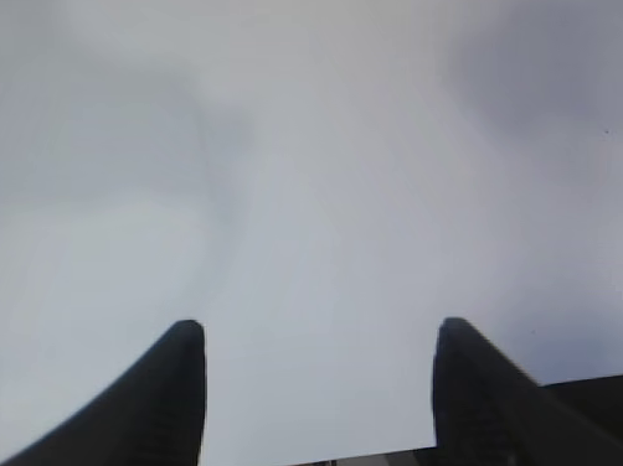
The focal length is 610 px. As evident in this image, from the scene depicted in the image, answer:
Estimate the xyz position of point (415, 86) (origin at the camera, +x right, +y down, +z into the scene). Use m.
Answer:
(0.053, -0.075, 0.308)

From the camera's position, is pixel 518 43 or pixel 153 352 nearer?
pixel 153 352

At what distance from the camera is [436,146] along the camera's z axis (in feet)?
1.023

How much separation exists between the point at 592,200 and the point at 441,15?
12.4cm

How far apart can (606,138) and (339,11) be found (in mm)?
152

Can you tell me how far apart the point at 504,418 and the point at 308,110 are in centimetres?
23.8

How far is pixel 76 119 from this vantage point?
30.1cm

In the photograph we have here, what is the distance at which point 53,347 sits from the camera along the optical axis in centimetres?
31.1

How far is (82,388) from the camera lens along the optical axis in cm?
31.4

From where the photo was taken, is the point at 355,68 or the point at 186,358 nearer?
the point at 186,358

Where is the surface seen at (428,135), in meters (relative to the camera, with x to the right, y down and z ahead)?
(0.060, -0.050, 0.311)

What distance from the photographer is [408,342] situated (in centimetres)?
32.1

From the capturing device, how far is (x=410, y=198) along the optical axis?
0.314 metres

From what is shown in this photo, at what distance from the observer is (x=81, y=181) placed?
30.4 centimetres

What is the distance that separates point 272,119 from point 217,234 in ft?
0.213

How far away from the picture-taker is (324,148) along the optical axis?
30.9 centimetres

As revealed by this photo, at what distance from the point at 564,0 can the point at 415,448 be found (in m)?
0.243

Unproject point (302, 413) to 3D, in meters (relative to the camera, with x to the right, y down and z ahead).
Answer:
(-0.005, 0.093, 0.321)

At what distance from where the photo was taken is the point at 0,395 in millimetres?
312

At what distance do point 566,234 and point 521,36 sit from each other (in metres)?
0.105
